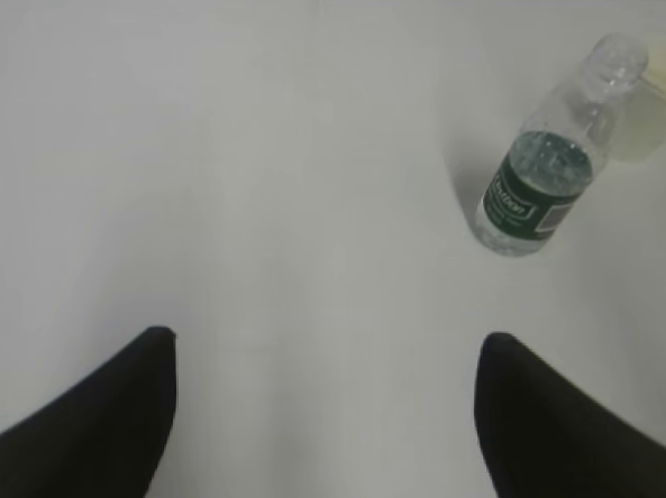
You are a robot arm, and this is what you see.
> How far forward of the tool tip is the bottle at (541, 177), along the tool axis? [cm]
24 centimetres from the fingertips.
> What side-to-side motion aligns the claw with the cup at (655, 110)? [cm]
Around 27 centimetres right.
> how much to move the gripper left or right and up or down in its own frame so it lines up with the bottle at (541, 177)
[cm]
It's 14 centimetres right and 4 centimetres down.
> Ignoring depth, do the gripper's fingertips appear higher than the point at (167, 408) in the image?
Yes.
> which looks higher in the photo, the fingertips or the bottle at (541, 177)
In the photo, the bottle at (541, 177) appears higher than the fingertips.
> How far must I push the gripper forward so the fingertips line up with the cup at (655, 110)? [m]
Roughly 0.35 metres ahead of the tips.
